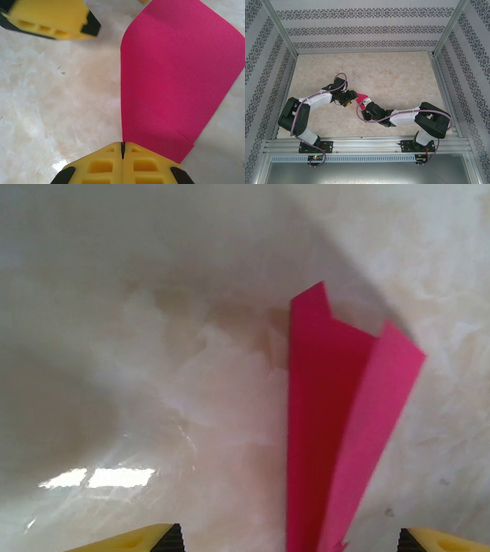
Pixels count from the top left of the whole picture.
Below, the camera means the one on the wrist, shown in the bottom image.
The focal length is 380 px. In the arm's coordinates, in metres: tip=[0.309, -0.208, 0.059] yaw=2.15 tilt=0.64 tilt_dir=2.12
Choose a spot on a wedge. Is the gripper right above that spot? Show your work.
Wedge: at (337, 461)
Where the gripper would land: (206, 456)
Error right in the picture: about 0.056 m
Error up in the picture: about -0.022 m
Picture right, in the arm's axes = (cos(yaw), sin(yaw)) = (cos(2.15), sin(2.15)) = (-0.547, 0.837)
Picture up, in the arm's axes = (-sin(yaw), cos(yaw)) = (-0.837, -0.547)
Move = error right * picture right + error up * picture up = 0.056 * (-0.547, 0.837) + (-0.022) * (-0.837, -0.547) = (-0.012, 0.059) m
Target = tip + move = (0.309, -0.208) + (-0.012, 0.059) = (0.297, -0.149) m
Length of the move = sqrt((-0.012)^2 + 0.059^2) = 0.060 m
Lined up (within 0.02 m)? 0.060 >= 0.02, so no
